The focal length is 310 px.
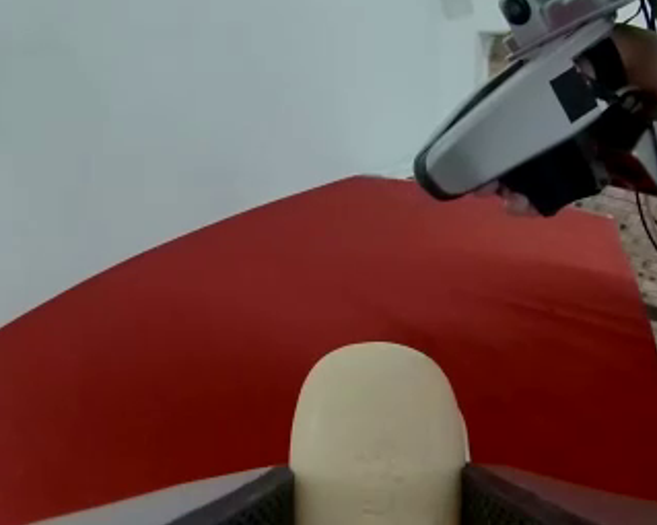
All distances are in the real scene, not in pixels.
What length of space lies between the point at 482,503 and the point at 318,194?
0.781 meters

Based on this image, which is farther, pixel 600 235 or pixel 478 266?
pixel 600 235

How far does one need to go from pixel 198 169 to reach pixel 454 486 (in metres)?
0.695

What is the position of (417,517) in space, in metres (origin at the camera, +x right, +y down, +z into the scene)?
(0.023, 0.072, 0.068)

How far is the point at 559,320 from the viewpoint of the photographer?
0.270 metres

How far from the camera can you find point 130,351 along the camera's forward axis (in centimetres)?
31.0

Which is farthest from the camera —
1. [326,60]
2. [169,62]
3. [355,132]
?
[355,132]

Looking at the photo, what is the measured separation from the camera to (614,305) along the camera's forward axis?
27.5 centimetres

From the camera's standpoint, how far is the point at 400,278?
37.8 cm

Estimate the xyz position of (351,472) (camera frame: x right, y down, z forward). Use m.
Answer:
(0.005, 0.058, 0.074)

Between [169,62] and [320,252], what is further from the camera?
[169,62]

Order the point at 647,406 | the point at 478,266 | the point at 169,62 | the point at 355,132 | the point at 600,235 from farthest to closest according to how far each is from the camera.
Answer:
the point at 355,132 > the point at 169,62 > the point at 600,235 > the point at 478,266 > the point at 647,406

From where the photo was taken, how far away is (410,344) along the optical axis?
0.885 feet

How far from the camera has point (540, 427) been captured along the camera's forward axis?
0.556 ft

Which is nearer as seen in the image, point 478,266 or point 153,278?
point 478,266

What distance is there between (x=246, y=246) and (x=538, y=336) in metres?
0.454

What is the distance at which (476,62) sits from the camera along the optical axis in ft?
4.495

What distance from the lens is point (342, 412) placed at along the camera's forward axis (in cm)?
8.2

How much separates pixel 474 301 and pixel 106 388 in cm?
39.2

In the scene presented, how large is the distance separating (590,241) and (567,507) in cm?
56.7

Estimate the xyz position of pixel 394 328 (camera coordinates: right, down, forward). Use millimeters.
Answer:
(64, 64, 294)

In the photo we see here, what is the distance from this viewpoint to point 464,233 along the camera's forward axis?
49.0 centimetres

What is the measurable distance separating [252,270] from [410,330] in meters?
0.252
